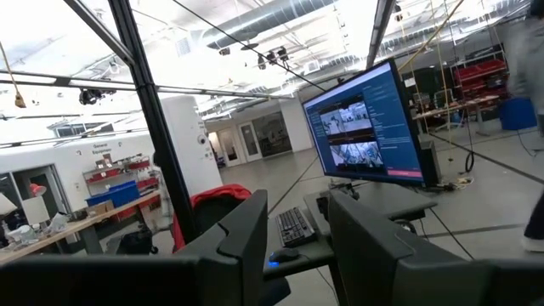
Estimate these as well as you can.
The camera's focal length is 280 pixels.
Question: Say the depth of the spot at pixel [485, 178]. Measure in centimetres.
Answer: 367.5 centimetres

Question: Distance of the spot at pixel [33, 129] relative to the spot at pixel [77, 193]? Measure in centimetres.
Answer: 129.4 centimetres

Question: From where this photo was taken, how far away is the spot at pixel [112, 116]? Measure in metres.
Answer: 5.323 metres

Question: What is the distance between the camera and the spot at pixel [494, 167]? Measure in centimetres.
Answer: 398.3 centimetres

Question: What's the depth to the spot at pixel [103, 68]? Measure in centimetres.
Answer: 414.7 centimetres

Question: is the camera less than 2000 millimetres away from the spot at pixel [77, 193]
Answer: nope

